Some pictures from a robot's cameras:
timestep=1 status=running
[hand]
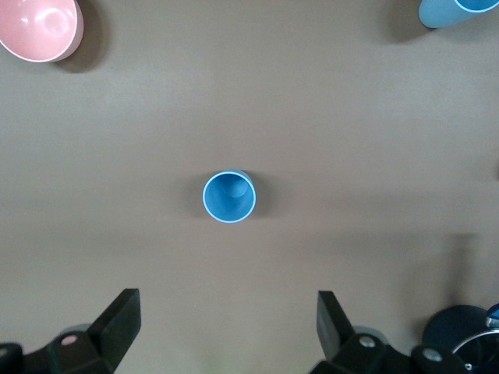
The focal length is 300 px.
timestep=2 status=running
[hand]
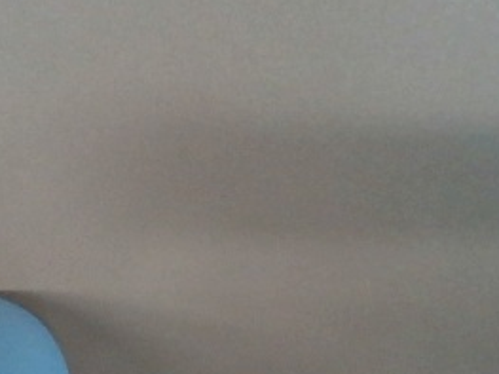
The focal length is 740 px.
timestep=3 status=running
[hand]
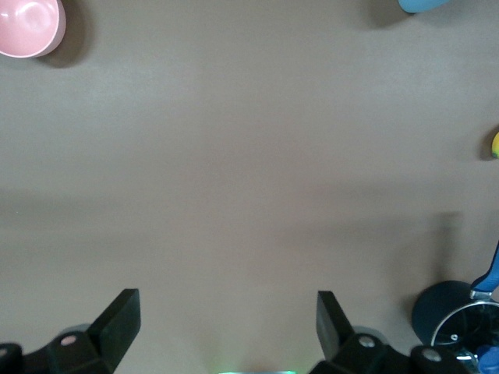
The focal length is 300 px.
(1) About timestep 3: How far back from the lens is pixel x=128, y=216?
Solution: I'd estimate 57.9 cm.
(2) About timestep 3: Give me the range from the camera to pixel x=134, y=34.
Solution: Around 50.6 cm.
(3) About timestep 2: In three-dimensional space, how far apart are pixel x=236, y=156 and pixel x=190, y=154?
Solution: Close to 1.3 cm.
